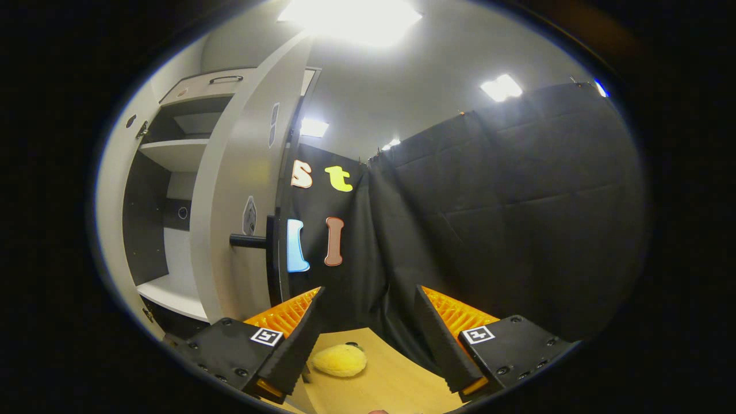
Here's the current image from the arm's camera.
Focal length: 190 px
Looking through the camera, the spot at pixel (406, 114) is about 160 cm away.
Seen from the camera, the spot at pixel (395, 208) lies at a depth of 110 cm.
Measured from the camera, the spot at pixel (500, 265) is 60 cm away.
As for the spot at pixel (497, 276) and the spot at pixel (413, 127), the farther away is the spot at pixel (413, 127).
